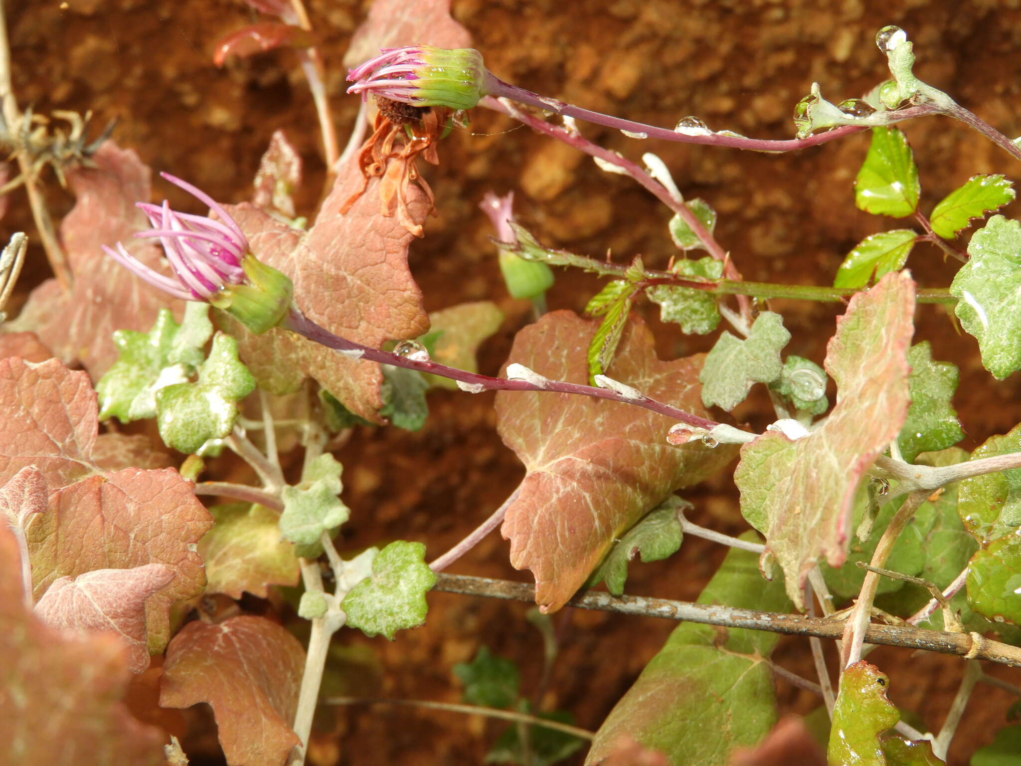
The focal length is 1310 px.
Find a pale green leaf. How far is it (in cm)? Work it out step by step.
Pixel: (391, 591)
Endpoints: (362, 631), (425, 546)
Apparent size = sqrt((425 - 362)^2 + (631 - 546)^2) = 106 px
Physical size: about 1.8 cm
Distance = focal length * physical size / apparent size = 1310 * 1.8 / 106 = 22.2 cm
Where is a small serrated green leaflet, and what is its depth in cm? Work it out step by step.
Pixel: (204, 399)
Endpoints: (169, 447), (237, 341)
Apparent size = sqrt((237 - 169)^2 + (447 - 341)^2) = 126 px
Physical size: about 2.2 cm
Distance = focal length * physical size / apparent size = 1310 * 2.2 / 126 = 22.9 cm
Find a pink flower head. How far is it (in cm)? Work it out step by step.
Pixel: (190, 248)
Endpoints: (103, 245), (241, 261)
Apparent size = sqrt((241 - 103)^2 + (261 - 245)^2) = 139 px
Physical size: about 2.1 cm
Distance = focal length * physical size / apparent size = 1310 * 2.1 / 139 = 19.8 cm
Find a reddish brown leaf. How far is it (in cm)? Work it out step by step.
Pixel: (841, 443)
Endpoints: (789, 593), (909, 275)
Apparent size = sqrt((909 - 789)^2 + (593 - 275)^2) = 340 px
Physical size: about 4.8 cm
Distance = focal length * physical size / apparent size = 1310 * 4.8 / 340 = 18.5 cm
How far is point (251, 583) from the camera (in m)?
0.244
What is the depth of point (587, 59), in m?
0.308
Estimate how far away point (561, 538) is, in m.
0.221
